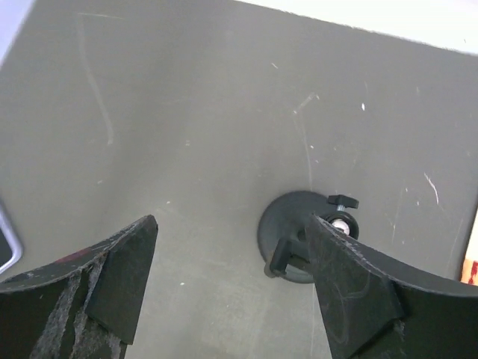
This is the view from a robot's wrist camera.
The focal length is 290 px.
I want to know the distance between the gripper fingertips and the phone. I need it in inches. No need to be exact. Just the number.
16
